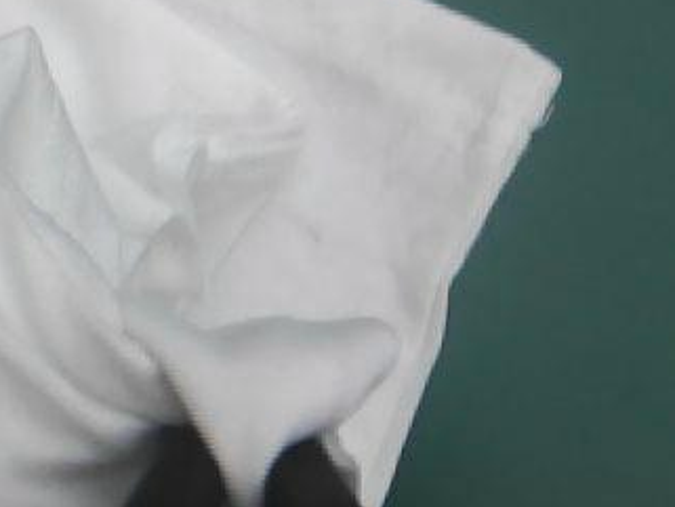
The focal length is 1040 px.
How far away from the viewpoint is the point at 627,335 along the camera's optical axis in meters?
0.26

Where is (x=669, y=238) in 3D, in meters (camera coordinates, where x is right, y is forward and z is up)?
(0.079, 0.259, 0.004)

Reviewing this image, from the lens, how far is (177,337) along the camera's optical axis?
11.3 centimetres

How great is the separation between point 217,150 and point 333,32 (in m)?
0.04

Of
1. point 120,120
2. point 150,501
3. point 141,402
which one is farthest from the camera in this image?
point 120,120

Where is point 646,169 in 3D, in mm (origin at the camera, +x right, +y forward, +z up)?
(74, 260, 20)

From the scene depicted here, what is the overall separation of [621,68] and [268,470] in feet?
0.61

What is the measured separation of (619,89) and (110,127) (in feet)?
0.41

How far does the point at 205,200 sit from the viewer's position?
241 mm

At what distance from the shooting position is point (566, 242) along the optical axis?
25.7cm

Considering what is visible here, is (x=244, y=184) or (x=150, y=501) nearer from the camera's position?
(x=150, y=501)

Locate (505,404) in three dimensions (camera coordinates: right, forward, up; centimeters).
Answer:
(3.9, 25.3, -3.6)

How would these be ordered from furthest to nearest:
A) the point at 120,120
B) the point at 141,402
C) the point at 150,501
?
the point at 120,120 > the point at 141,402 > the point at 150,501

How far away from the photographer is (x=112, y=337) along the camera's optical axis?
116mm

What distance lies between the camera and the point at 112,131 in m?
0.24

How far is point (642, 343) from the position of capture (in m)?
0.26

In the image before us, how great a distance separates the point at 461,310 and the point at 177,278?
7.0 cm

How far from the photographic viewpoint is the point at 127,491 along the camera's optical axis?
4.76 inches

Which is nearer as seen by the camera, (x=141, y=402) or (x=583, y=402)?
(x=141, y=402)

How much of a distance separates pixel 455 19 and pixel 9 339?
0.17 meters

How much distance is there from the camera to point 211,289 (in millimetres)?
240

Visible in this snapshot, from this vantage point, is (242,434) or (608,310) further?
(608,310)
